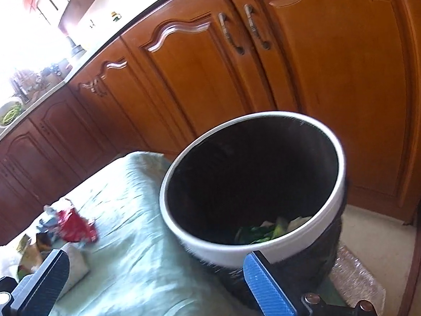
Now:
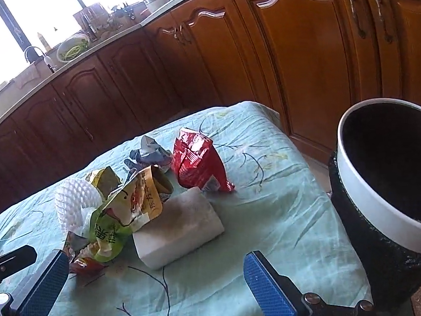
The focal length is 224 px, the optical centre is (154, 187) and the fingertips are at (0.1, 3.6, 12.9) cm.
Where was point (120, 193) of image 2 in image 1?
[24, 254]
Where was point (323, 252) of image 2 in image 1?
[145, 278]
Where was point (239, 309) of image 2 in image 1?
out of view
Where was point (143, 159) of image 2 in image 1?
[46, 224]
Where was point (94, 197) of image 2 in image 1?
[17, 257]
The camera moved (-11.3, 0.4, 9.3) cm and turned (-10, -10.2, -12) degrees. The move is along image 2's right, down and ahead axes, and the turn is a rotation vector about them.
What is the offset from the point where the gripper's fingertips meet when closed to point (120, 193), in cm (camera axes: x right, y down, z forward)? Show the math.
Same point in image 1: (24, 254)
Lens distortion: too large to triangulate
Estimated depth ≈ 21.9 cm
Right of the camera = (x - centre x) · depth / focal length = (120 - 154) · 21.9 / 224 = -3.3 cm
Down from the camera = (y - centre y) · depth / focal length = (193 - 187) · 21.9 / 224 = 0.6 cm
From the fingertips = (right, down, depth) - fingertips = (-3.3, 0.6, 21.9) - (0.1, 3.6, 12.9) = (-3.4, -3.0, 9.0) cm
If I closed now, would that point be between the fingertips? no
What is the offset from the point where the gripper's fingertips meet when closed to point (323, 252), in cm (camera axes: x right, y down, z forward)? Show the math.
Same point in image 1: (145, 278)
Lens distortion: too large to triangulate
Estimated depth ≈ 12.8 cm
Right of the camera ≈ 12.7 cm
Down from the camera ≈ 4.9 cm
From the fingertips = (right, down, depth) - fingertips = (12.7, 4.9, 12.8) - (0.1, 3.6, 12.9) = (12.6, 1.3, -0.1) cm
If I closed now, would that point be between the fingertips? no
